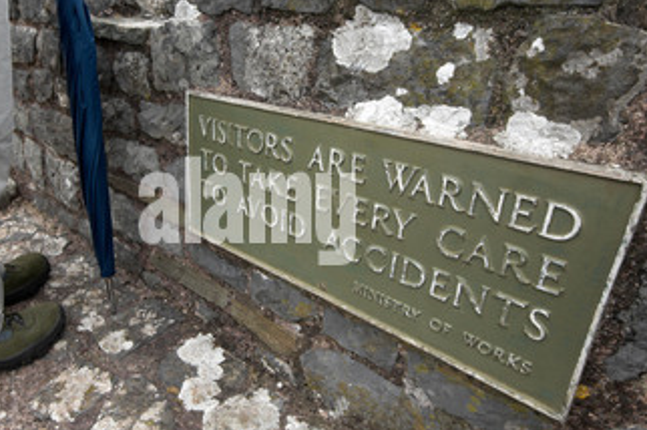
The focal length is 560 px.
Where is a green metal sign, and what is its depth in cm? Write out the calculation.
Location: (420, 236)
Endpoints: (191, 155), (605, 300)
Span in pixels = sqrt((605 - 191)**2 + (300 - 155)**2) = 439 px
Physical span ~ 53.2 cm
Distance = focal length * physical span / span in pixels = 560 * 53.2 / 439 = 67.9 cm
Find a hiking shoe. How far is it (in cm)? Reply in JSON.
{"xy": [11, 346], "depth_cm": 93.6}
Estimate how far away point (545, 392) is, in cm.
62.4
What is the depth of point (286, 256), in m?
0.849
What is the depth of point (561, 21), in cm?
55.7
